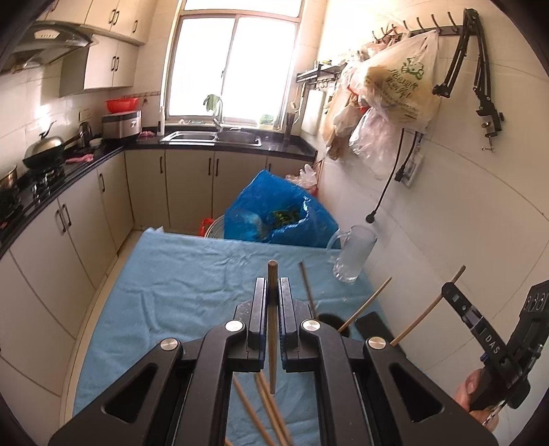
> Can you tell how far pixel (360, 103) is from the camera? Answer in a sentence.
The range from the camera to pixel (360, 103) is 64.3 centimeters.
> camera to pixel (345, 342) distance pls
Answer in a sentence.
The distance between the camera and pixel (345, 342) comes out to 7.0 centimeters.
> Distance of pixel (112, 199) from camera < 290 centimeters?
yes
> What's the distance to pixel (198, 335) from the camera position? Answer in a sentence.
Relative to the camera, pixel (198, 335) sits at a depth of 37.1 centimeters.
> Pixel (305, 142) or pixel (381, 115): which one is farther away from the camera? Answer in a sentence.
Looking at pixel (305, 142) and pixel (381, 115), the one further back is pixel (305, 142).
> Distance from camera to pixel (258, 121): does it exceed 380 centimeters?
no
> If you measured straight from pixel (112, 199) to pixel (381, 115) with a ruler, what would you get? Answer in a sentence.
The direct distance between pixel (112, 199) and pixel (381, 115) works out to 161.4 centimeters.
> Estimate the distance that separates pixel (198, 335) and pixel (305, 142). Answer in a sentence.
Pixel (198, 335) and pixel (305, 142) are 163.9 centimeters apart.
